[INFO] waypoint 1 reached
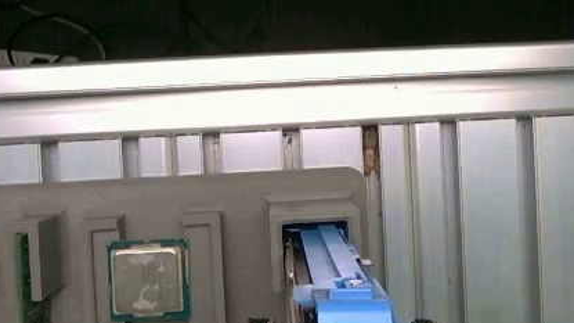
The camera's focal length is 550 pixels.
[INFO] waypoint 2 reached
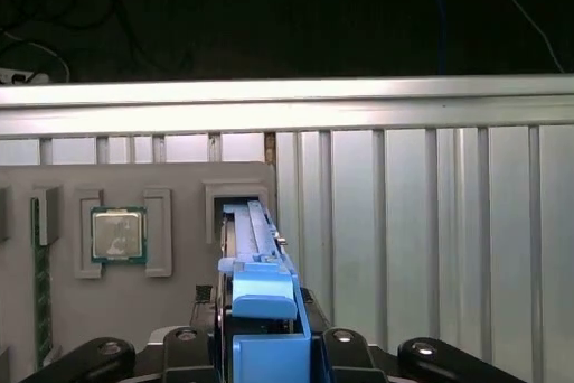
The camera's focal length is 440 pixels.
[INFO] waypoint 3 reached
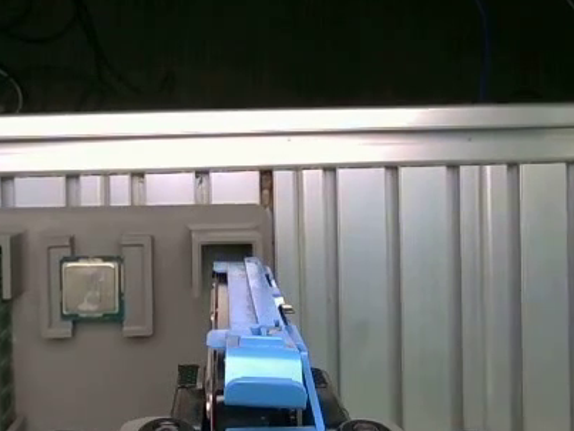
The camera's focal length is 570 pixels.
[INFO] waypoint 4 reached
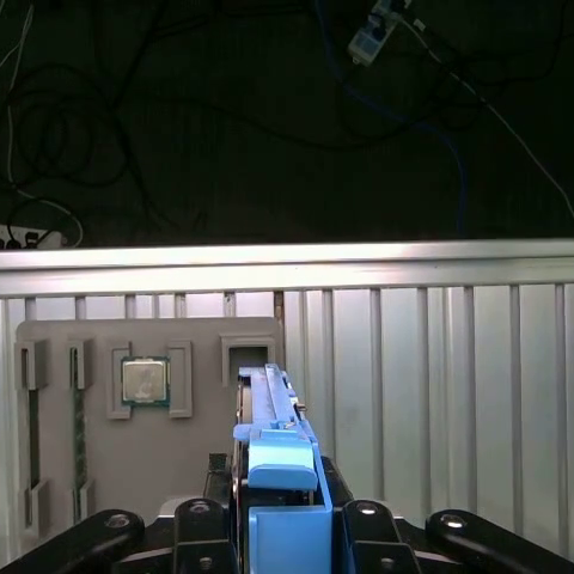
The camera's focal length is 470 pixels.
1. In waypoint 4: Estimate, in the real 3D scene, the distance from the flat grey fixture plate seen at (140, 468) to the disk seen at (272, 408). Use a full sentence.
Measured point to point, the flat grey fixture plate seen at (140, 468) and the disk seen at (272, 408) are 242 mm apart.
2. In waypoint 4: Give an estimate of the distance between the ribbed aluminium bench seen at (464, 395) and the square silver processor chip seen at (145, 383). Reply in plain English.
Straight-line distance, the ribbed aluminium bench seen at (464, 395) to the square silver processor chip seen at (145, 383): 264 mm.
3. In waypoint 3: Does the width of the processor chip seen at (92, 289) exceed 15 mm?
yes
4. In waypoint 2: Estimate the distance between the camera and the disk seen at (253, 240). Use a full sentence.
Measured from the camera, the disk seen at (253, 240) is 184 mm away.
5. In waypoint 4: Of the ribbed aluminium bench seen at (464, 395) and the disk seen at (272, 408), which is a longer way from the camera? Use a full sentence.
Of the two, the ribbed aluminium bench seen at (464, 395) and the disk seen at (272, 408), the farther is the ribbed aluminium bench.
